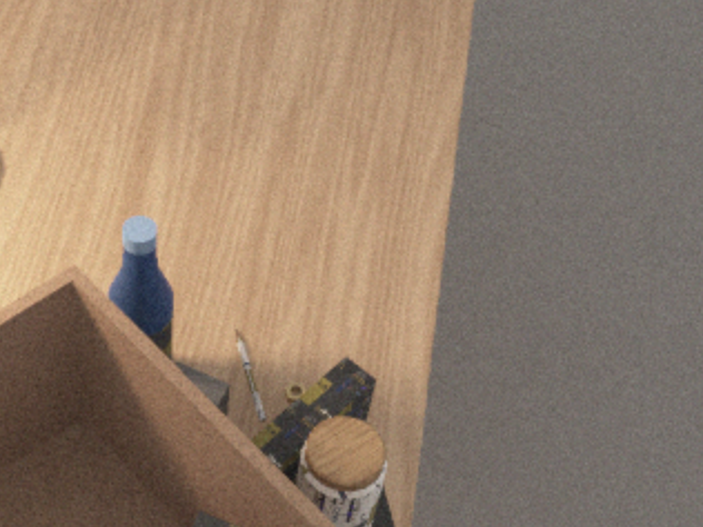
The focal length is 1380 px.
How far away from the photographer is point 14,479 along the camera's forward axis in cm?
126.2

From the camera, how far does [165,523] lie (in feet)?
4.111

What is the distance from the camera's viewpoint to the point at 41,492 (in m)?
1.257

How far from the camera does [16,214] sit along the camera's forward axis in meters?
1.470

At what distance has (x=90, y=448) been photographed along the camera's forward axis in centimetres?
129.4

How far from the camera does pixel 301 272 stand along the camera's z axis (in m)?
1.465
